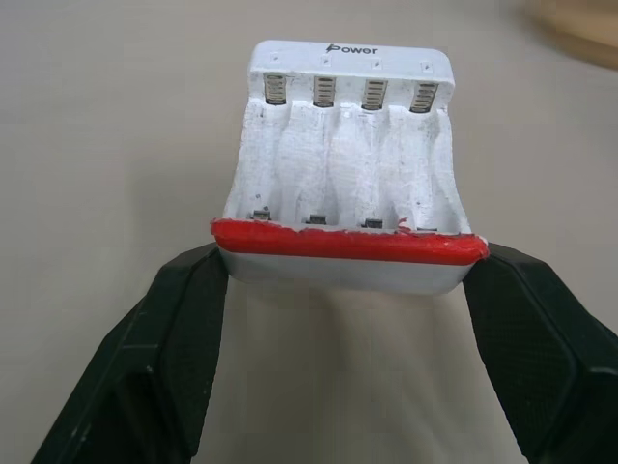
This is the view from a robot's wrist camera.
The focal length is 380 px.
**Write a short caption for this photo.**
Gripper holding an empty white battery charger

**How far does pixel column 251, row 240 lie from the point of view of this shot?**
85 millimetres or so.

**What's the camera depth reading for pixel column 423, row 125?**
I'd say 113 millimetres.

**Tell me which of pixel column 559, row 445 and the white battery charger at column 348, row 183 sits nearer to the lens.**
Pixel column 559, row 445.

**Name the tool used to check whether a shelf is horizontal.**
a spirit level

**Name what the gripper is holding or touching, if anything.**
a white battery charger with a red edge

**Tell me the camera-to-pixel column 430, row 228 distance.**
Depth: 91 millimetres.

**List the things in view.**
white battery charger, two black gripper fingers, beige surface, tan object in the corner

